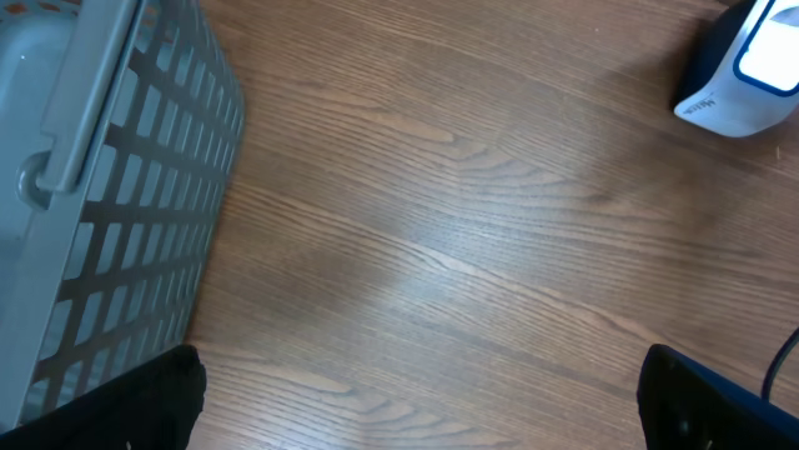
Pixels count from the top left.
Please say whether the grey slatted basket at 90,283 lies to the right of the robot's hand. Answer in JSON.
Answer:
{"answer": false}
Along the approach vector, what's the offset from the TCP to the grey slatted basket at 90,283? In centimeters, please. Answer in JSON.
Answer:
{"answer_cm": 9.1}
